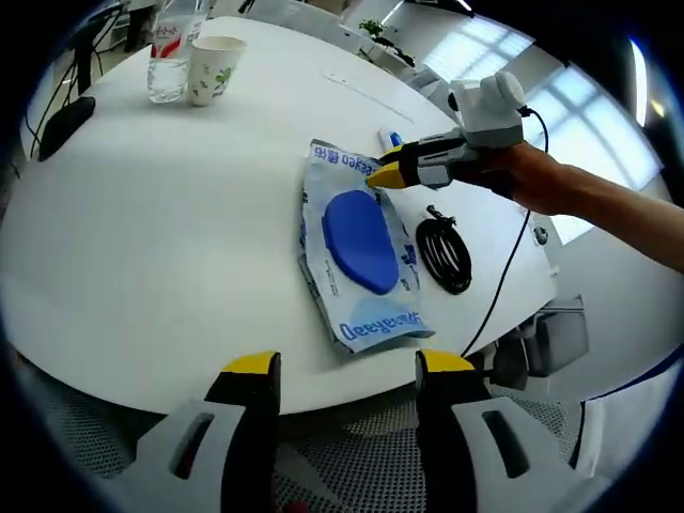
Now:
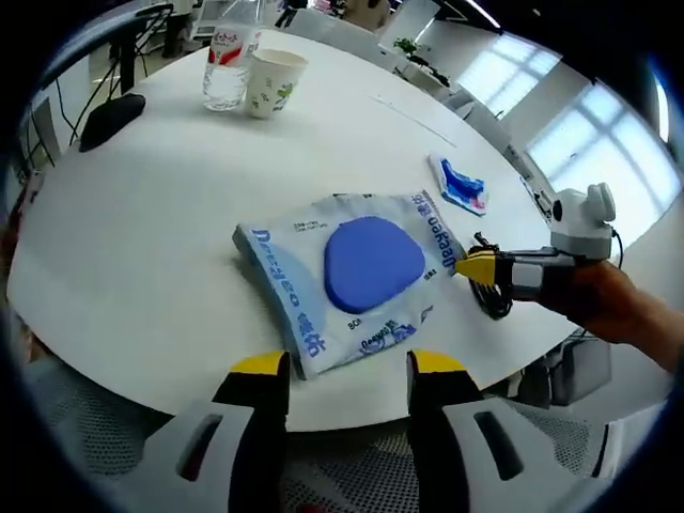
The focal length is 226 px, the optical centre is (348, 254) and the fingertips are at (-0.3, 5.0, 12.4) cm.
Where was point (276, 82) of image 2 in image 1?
[213, 68]
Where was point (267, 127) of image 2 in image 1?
[209, 113]
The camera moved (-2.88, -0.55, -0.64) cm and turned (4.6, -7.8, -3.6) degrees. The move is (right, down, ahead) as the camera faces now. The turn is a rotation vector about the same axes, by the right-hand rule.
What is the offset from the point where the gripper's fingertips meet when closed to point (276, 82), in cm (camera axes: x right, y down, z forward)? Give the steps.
Same point in image 1: (213, 68)
Lens distortion: too large to triangulate
Depth by eye ≈ 17.8 cm
Right of the camera ≈ -7.7 cm
Down from the camera ≈ -18.1 cm
From the fingertips = (right, down, depth) - fingertips = (-7.7, -18.1, 17.8) - (-0.3, 5.0, 12.4) = (-7.4, -23.1, 5.4) cm
If I closed now, would that point be between the fingertips? no
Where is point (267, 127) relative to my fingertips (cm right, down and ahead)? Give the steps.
Same point in image 1: (209, 113)
Lens distortion: too large to triangulate
Depth by eye ≈ 21.9 cm
Right of the camera ≈ -9.4 cm
Down from the camera ≈ -14.6 cm
From the fingertips = (right, down, depth) - fingertips = (-9.4, -14.6, 21.9) - (-0.3, 5.0, 12.4) = (-9.1, -19.6, 9.5) cm
If I closed now, would that point be between the fingertips? no
